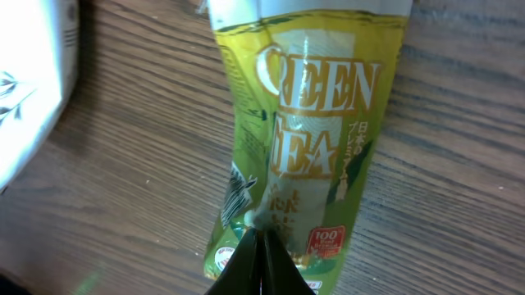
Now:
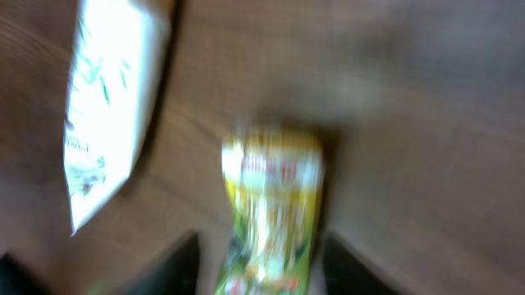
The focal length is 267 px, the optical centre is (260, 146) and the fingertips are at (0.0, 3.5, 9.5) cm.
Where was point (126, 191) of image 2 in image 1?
[76, 139]
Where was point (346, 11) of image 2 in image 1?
out of view
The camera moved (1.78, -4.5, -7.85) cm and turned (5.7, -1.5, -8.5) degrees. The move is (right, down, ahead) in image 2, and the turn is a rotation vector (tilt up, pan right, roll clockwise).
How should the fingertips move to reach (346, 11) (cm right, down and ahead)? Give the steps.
In image 1: out of view, so can't triangulate
Depth ~ 14.6 cm
Right of the camera = (x - centre x) * depth / focal length = (346 - 260) * 14.6 / 267 = 4.7 cm
Down from the camera = (y - centre y) * depth / focal length = (11 - 146) * 14.6 / 267 = -7.4 cm
Offset = (right, down, depth) - fingertips = (4.7, -7.4, 14.6) - (0.0, 3.5, 9.5) = (4.7, -10.9, 5.1) cm
Between the fingers? no
